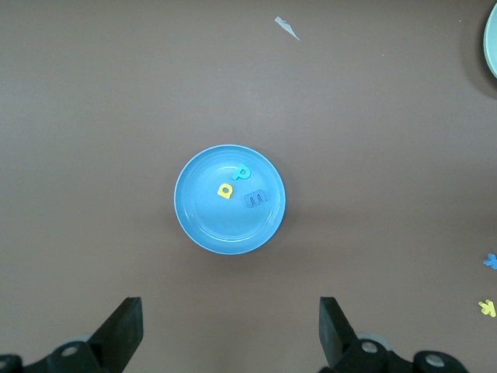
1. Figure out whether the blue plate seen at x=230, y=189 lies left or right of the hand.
left
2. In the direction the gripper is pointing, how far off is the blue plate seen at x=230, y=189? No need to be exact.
around 387 mm
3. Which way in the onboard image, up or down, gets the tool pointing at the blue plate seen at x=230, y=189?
up
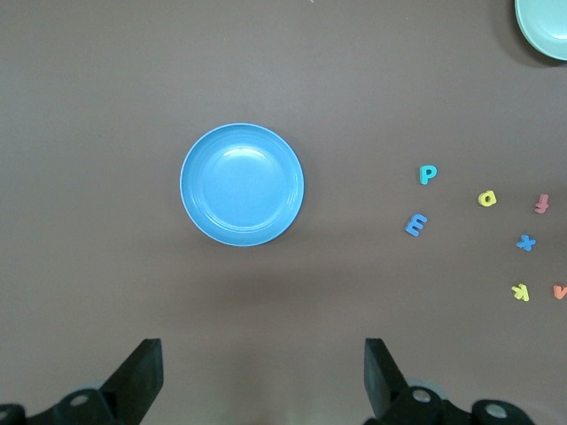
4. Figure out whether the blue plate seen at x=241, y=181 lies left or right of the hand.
left
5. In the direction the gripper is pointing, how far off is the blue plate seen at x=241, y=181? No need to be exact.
around 412 mm
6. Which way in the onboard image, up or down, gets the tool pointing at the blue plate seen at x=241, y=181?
up
